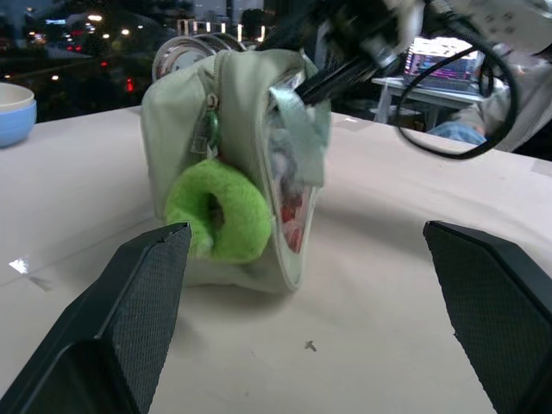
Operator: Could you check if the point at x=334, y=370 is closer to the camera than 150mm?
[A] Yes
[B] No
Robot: B
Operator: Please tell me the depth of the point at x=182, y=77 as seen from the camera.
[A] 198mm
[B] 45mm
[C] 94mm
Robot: A
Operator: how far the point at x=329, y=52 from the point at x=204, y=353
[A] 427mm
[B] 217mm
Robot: B
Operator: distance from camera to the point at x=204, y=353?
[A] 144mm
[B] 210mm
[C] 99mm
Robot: B
